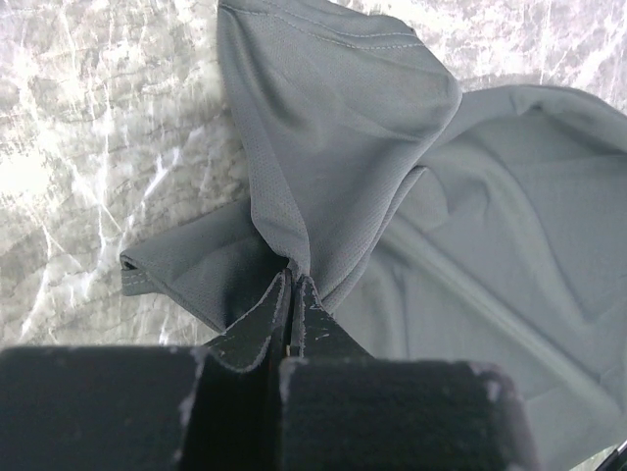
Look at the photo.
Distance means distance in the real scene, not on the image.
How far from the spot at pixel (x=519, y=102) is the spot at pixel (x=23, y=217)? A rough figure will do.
31cm

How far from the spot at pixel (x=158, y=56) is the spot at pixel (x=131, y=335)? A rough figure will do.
13cm

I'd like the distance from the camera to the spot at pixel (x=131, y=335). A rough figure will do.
18cm

